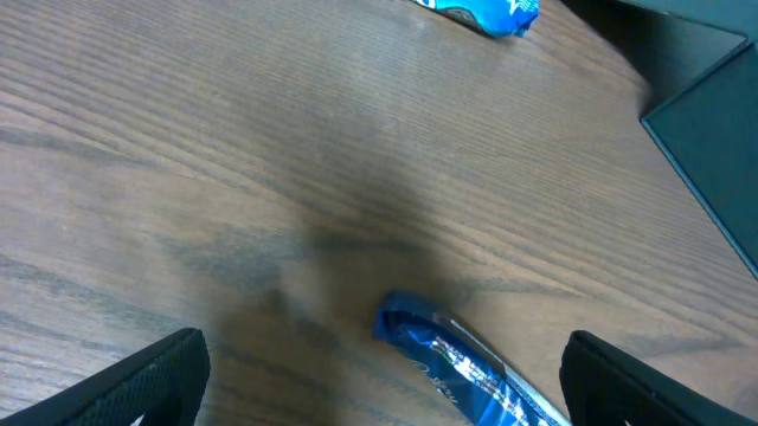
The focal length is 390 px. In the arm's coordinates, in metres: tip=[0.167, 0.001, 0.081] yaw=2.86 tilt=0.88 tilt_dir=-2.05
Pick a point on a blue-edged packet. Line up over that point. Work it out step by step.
Blue-edged packet: at (475, 379)
Going straight down, the gripper lands at: (328, 361)
Offset right in the image ≈ 0.068 m
Offset up in the image ≈ -0.006 m
Image right, in the arm's axes = (cos(yaw), sin(yaw)) = (cos(2.86), sin(2.86)) = (-0.961, 0.278)
Image up, in the arm's axes = (-sin(yaw), cos(yaw)) = (-0.278, -0.961)
Move = offset right · image right + offset up · image up = 0.068 · (-0.961, 0.278) + (-0.006) · (-0.278, -0.961) = (-0.064, 0.025) m
New position = tip + move = (0.167, 0.001) + (-0.064, 0.025) = (0.103, 0.026) m
Distance to move = √((-0.064)² + 0.025²) = 0.069 m
Lined up already (within 0.02 m)? 0.069 ≥ 0.02, so no
